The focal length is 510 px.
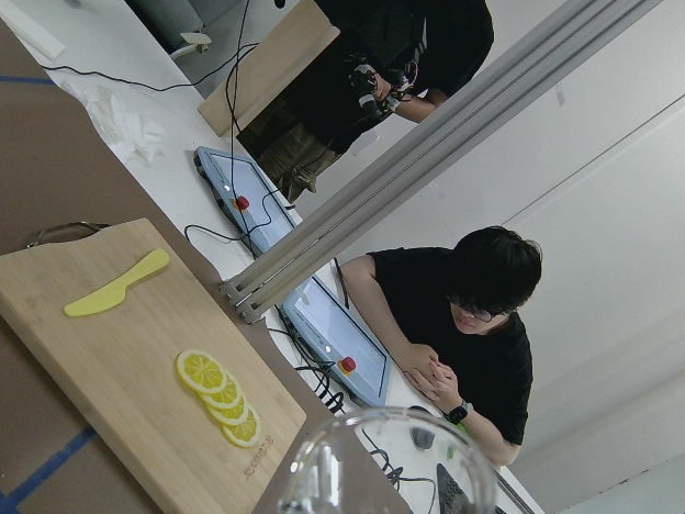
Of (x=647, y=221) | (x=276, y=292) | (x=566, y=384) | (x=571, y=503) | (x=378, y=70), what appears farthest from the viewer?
(x=566, y=384)

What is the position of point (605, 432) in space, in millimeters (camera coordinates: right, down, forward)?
(1168, 778, 2251)

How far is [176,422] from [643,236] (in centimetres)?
245.3

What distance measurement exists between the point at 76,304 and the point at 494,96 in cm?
47.9

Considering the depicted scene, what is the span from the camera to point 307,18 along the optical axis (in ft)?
3.87

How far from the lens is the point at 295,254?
653 millimetres

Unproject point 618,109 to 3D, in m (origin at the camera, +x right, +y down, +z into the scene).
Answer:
(1.216, -0.651, 2.230)

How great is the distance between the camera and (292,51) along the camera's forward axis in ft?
3.97

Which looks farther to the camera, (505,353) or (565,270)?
(565,270)

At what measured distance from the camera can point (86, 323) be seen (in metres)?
0.47

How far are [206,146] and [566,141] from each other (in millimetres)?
1760

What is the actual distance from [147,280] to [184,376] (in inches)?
4.83

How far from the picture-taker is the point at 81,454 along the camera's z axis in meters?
0.41

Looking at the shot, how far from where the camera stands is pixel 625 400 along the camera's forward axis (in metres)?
2.27

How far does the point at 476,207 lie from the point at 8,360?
2.29 m

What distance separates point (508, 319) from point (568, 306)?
1.38m

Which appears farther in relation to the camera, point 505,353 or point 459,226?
point 459,226

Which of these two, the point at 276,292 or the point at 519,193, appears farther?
the point at 519,193

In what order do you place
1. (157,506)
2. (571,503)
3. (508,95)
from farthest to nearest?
(571,503), (508,95), (157,506)

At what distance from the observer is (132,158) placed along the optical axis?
0.92 meters

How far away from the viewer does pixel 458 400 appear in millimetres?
1291

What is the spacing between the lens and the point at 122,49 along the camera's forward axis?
46.07 inches

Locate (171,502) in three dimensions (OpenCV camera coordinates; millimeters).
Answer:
(-145, 209, 432)
